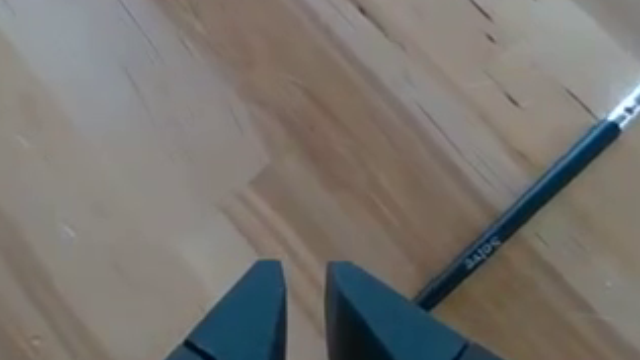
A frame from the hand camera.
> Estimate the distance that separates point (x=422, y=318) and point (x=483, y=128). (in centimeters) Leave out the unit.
11.7
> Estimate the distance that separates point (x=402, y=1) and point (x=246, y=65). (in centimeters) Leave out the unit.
5.1
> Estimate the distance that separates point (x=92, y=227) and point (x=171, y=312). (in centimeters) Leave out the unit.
3.5
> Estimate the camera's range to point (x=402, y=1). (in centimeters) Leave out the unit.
20.1
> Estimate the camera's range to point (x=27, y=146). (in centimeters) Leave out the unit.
19.9
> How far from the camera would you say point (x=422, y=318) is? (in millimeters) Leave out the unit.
86
